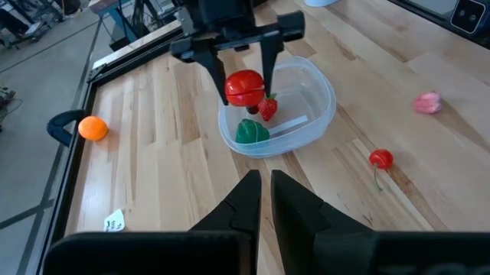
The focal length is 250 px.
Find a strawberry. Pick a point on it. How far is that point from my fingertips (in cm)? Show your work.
Where the fingertips would meet: pixel (269, 183), depth: about 11.0 cm
Strawberry: pixel (268, 106), depth: about 39.3 cm
Forward = object depth - fingertip depth = 39.3 - 11.0 = 28.3 cm
Right of the fingertips: about 2.4 cm
Down from the fingertips: about -7.2 cm
Straight-line distance = sqrt(forward^2 + right^2 + down^2) = sqrt(28.3^2 + 2.4^2 + (-7.2)^2) = 29.3 cm
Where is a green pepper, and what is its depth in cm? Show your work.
Position in the image: (253, 134)
Opposite edges: (251, 142), (256, 122)
Apparent size = sqrt((256 - 251)^2 + (142 - 122)^2) = 21 px
Physical size: about 3.0 cm
Depth = focal length * physical size / apparent size = 250 * 3.0 / 21 = 35.7 cm
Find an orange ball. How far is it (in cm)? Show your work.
Position in the image: (93, 127)
Opposite edges: (84, 137), (101, 120)
Apparent size = sqrt((101 - 84)^2 + (137 - 120)^2) = 24 px
Physical size: about 5.0 cm
Depth = focal length * physical size / apparent size = 250 * 5.0 / 24 = 52.1 cm
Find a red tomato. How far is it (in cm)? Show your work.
Position in the image: (243, 84)
Opposite edges: (225, 87), (263, 87)
Apparent size = 263 - 225 = 38 px
Physical size: about 4.6 cm
Depth = focal length * physical size / apparent size = 250 * 4.6 / 38 = 30.3 cm
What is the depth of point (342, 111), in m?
0.369
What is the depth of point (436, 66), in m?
0.360
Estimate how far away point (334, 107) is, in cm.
36.1
